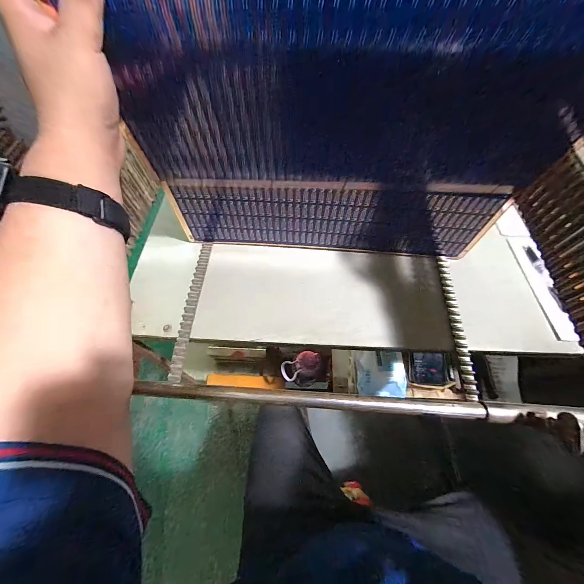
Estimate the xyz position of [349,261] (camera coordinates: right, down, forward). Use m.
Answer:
(0.112, -0.059, 0.503)

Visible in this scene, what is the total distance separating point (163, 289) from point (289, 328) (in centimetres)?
24.4

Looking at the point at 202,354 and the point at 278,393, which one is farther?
the point at 202,354

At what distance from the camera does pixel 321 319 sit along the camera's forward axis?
1.517ft

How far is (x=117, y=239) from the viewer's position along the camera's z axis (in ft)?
0.697

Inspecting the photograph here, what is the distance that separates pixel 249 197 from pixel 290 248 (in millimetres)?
136

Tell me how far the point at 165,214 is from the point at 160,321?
223 millimetres

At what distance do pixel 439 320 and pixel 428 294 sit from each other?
0.163ft

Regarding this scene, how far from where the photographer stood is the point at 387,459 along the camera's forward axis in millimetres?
1016

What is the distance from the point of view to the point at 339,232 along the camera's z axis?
455mm

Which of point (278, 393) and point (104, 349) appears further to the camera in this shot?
point (278, 393)

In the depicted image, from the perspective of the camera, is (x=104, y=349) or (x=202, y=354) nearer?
(x=104, y=349)

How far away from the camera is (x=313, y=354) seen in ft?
2.417

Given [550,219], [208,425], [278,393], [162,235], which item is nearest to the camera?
[278,393]

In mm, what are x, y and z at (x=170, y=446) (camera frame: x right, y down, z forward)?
(-493, 626, 1046)

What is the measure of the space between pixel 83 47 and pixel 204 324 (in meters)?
0.333

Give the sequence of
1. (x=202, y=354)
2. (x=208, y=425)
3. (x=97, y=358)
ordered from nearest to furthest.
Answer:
(x=97, y=358), (x=202, y=354), (x=208, y=425)

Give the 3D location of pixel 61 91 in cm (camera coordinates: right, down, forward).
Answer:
(-16.6, -14.5, 18.6)

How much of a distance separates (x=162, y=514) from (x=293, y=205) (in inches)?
45.24

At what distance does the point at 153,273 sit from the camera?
18.92 inches

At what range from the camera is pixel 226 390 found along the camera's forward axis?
209 mm

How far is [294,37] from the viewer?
14.01 inches

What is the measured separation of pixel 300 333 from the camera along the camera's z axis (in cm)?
43.8
